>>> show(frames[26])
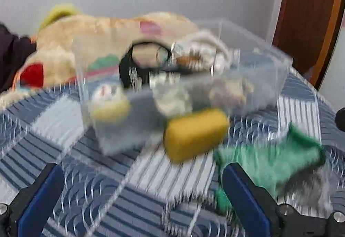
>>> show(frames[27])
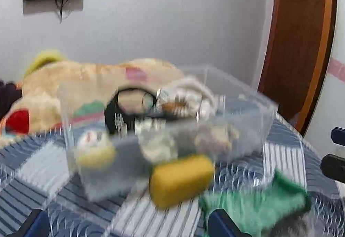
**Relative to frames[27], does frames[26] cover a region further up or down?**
Down.

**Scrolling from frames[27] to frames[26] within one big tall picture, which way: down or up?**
Down.

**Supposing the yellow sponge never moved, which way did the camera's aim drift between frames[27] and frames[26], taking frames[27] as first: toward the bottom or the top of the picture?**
The bottom.

